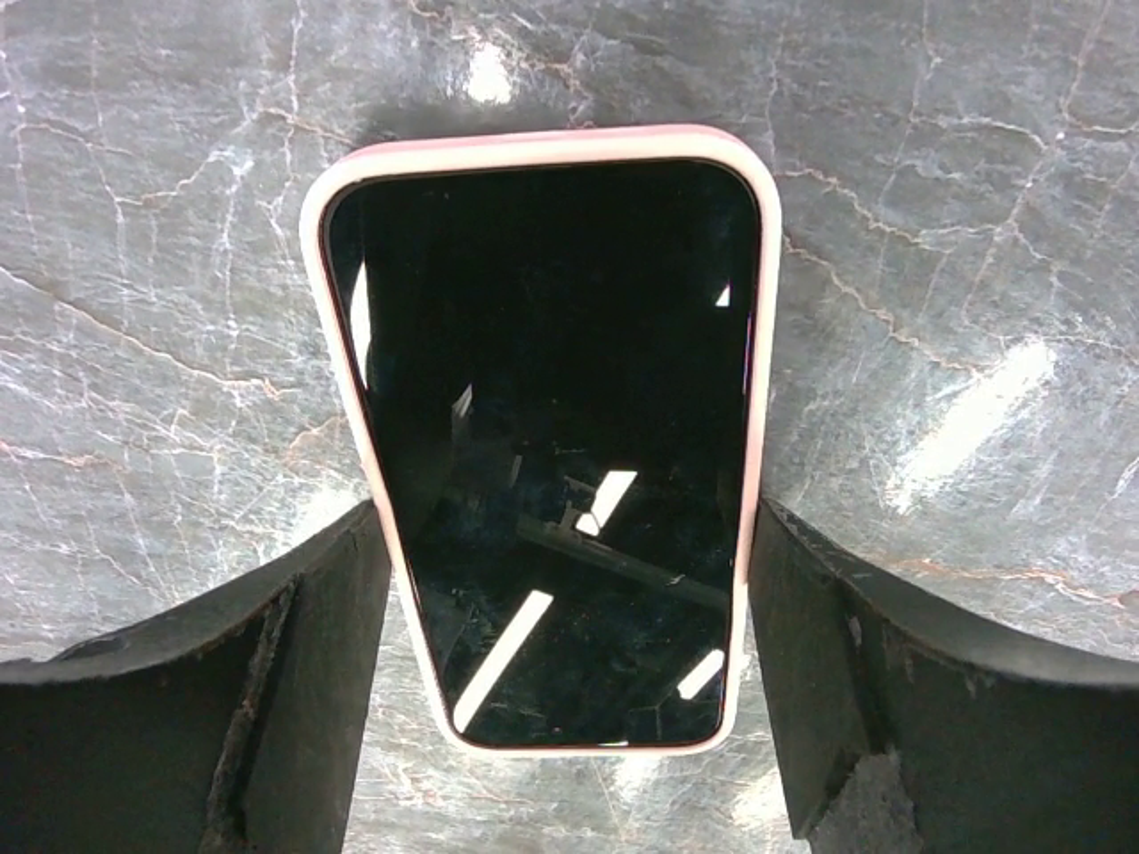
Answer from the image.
I'd like to know the width of the pink-cased phone. I need it in cm. No need to be exact. Don't use digits.

Eight centimetres

From where this photo was taken, how far away is the pink-cased phone? I need it in cm. No need to be exact. Don't use digits.

Eleven centimetres

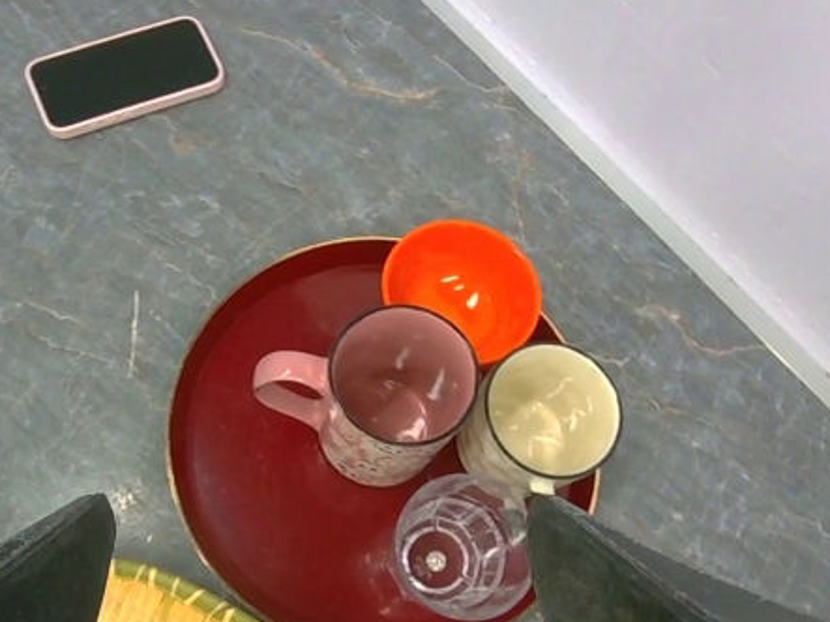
From where this photo was taken, how far away is the phone? I need it in cm. No need to be exact. Don't use digits.

Sixty centimetres

